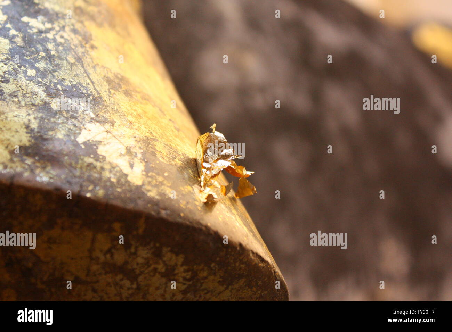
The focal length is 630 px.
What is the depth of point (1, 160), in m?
0.172
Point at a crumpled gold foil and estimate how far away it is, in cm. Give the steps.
Pixel: (217, 166)
Opposite edges: (203, 134), (236, 197)
Apparent span = sqrt((236 - 203)^2 + (197 - 134)^2) = 71 px
Actual span: about 2.3 cm
Depth = focal length * actual span / apparent span = 630 * 2.3 / 71 = 20.4 cm
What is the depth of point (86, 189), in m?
0.174
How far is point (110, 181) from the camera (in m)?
0.178
